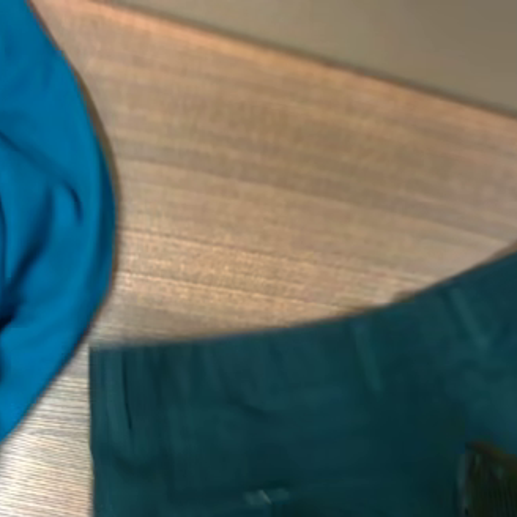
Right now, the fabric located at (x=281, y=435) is 238 millimeters from the gripper tips.
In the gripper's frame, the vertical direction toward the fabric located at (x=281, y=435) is down.
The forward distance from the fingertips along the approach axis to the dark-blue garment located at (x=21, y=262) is 195 millimeters.
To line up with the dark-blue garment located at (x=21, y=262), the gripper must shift left.
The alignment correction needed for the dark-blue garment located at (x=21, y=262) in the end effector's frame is 109 millimeters left and 44 millimeters down.
